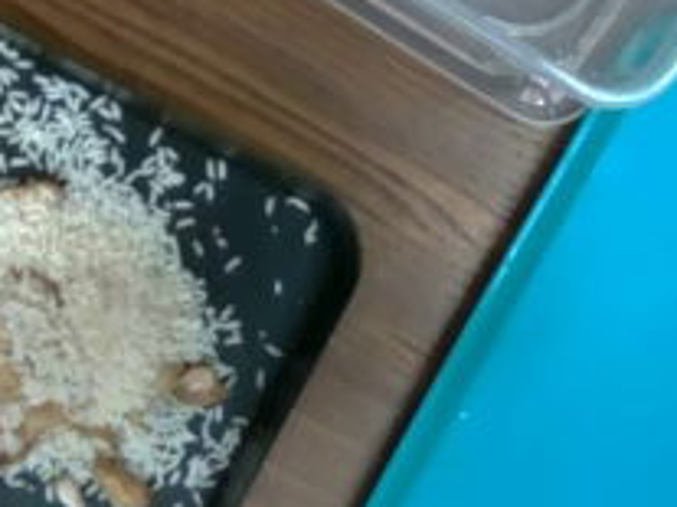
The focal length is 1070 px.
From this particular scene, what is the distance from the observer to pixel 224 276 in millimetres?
376

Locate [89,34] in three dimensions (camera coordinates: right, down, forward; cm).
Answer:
(-8.3, -7.4, 37.5)

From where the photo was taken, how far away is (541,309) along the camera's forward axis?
374 millimetres

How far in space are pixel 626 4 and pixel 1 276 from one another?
23.0 cm

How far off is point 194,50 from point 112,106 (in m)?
0.034

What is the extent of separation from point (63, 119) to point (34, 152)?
1.5 centimetres

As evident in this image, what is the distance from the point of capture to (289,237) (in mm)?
374

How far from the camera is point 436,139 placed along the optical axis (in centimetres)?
37.3

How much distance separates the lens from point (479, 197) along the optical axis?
37.4 centimetres

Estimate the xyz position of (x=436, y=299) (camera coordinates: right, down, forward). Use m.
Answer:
(0.036, 0.017, 0.377)

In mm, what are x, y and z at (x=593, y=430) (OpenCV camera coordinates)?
(93, 64, 377)

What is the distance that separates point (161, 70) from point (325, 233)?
0.078 meters

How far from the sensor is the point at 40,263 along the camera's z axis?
0.369 meters

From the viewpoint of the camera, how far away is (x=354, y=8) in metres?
0.369

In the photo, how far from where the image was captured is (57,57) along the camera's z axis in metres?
0.374

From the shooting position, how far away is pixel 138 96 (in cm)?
37.4

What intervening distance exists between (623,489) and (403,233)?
0.404 ft

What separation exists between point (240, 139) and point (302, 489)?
0.127 m
